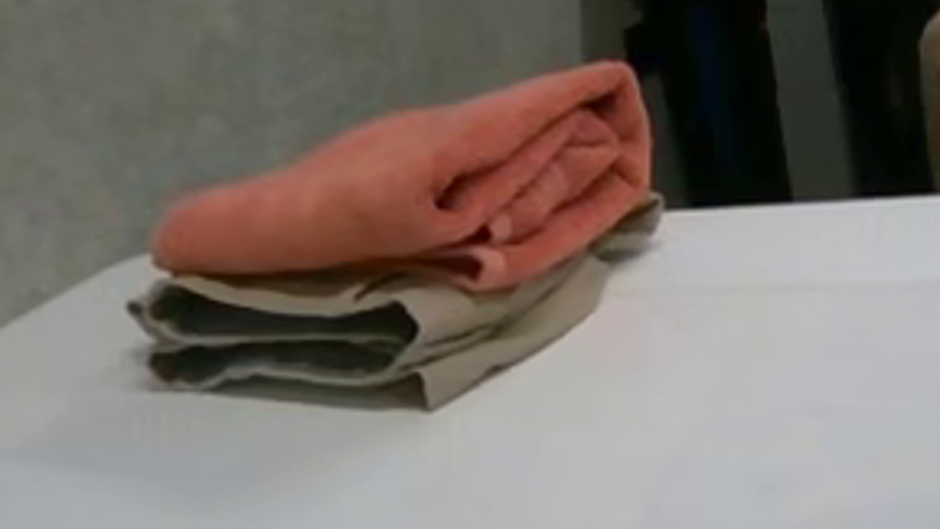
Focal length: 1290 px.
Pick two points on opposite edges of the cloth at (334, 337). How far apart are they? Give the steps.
True size ≈ 24.3 cm
Edges: (151, 368), (599, 294)
Apparent size = √((599 − 151)² + (368 − 294)²) = 454 px
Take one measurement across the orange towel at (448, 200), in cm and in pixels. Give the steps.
True size ≈ 25.7 cm
Edges: (174, 271), (649, 150)
Apparent size = √((649 − 174)² + (271 − 150)²) = 490 px
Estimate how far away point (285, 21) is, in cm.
119.6
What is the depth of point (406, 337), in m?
0.597
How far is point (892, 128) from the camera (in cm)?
195.0
